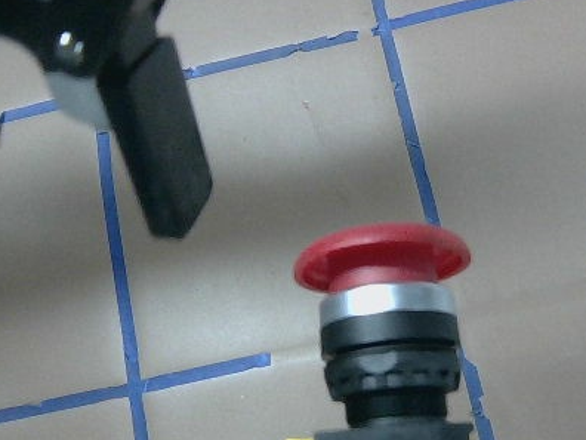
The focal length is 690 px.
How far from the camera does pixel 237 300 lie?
0.511m

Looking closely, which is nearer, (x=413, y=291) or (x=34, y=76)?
(x=413, y=291)

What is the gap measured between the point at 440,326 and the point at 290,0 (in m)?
0.490

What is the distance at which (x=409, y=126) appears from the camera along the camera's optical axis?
528mm

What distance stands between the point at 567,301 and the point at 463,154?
132 mm

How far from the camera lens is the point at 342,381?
0.444 feet

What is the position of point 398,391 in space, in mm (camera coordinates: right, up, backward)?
(20, -33, -131)

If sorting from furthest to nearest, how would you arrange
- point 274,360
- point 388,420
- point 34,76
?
point 34,76 → point 274,360 → point 388,420

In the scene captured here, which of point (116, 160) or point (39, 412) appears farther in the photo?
point (116, 160)

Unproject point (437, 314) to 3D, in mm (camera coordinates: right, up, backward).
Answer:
(29, -19, -134)

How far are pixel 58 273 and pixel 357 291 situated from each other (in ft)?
1.482

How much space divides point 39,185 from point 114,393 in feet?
0.589

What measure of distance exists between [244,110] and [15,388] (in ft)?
0.893

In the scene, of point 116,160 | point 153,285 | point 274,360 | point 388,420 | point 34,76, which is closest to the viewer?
point 388,420

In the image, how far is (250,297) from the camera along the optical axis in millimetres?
510

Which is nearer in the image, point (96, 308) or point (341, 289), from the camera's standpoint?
point (341, 289)

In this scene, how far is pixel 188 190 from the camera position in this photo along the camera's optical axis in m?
0.163

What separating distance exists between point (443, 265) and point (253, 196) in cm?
39.5

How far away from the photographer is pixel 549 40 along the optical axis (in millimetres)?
529

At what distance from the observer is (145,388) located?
504 mm

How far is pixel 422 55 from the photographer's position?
0.544 m

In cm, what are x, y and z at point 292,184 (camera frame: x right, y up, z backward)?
(0.0, 2.7, -53.1)

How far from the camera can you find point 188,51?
582 millimetres
